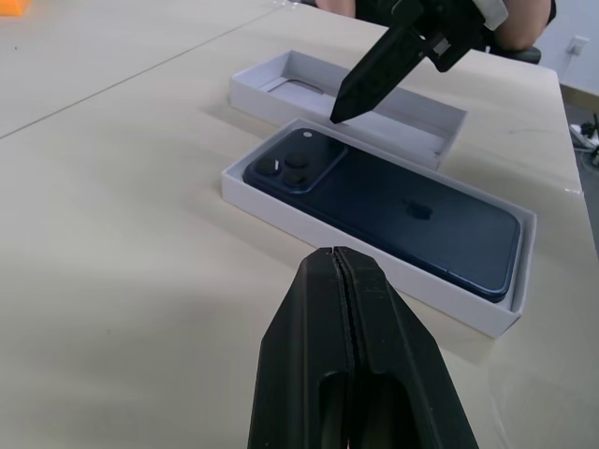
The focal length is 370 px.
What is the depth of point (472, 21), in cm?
20.5
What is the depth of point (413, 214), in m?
0.208
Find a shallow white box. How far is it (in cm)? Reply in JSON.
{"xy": [491, 318], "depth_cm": 17.3}
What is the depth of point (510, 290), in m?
0.185
